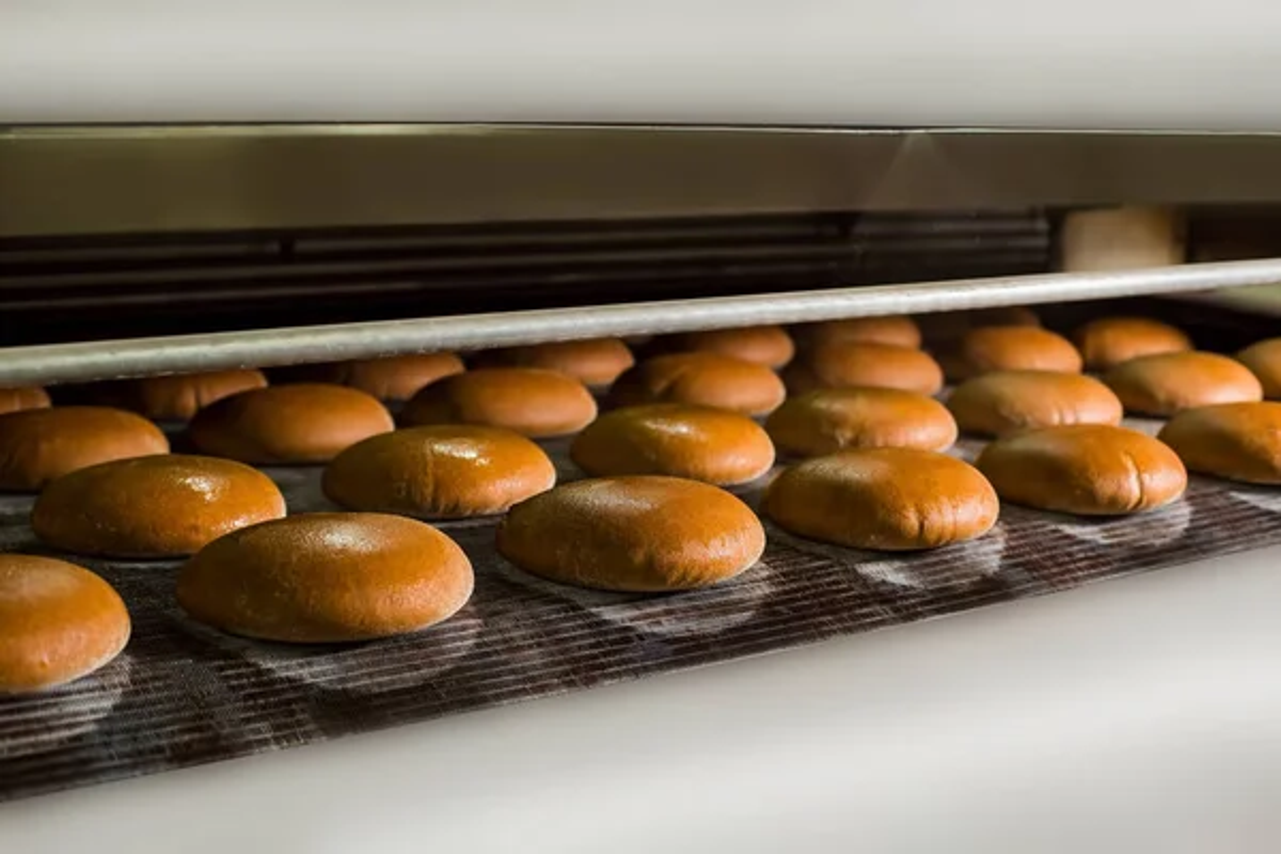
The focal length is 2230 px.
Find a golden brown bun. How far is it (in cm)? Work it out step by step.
Position in the image: (327, 579)
Edge pixels: (178, 586), (470, 573)
Size in pixels = sqrt((470 - 178)^2 + (586 - 573)^2) = 292 px
Real size: about 19.0 cm
Depth = focal length * real size / size in pixels = 2230 * 19.0 / 292 = 145.1 cm
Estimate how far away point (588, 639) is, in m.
1.450
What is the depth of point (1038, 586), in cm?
157.2
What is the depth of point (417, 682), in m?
1.381
